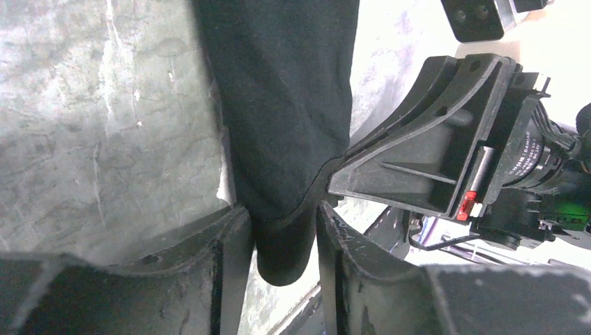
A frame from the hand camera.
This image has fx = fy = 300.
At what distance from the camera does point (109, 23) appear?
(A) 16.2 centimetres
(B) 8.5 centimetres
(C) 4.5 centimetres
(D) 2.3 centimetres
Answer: (B)
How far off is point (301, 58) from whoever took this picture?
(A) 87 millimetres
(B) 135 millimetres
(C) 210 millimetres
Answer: (B)
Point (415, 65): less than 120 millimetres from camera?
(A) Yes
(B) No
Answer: (B)
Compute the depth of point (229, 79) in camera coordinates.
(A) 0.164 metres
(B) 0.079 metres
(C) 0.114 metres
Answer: (C)
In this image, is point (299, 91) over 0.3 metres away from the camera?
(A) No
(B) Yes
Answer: (A)
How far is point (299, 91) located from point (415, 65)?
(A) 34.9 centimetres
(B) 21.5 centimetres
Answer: (B)
